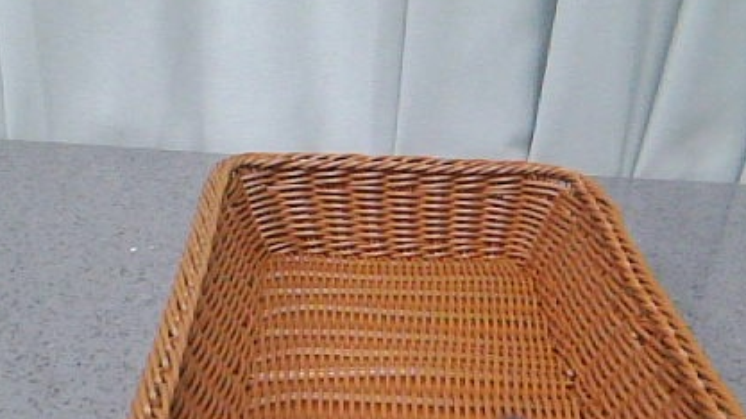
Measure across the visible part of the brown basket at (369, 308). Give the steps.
Physical size ≈ 24.2 cm
Opposite edges: (142, 380), (720, 380)
Apparent size = 720 - 142 = 578 px
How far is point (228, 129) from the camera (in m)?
0.723
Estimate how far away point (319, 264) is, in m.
0.560
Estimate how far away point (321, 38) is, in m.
0.686
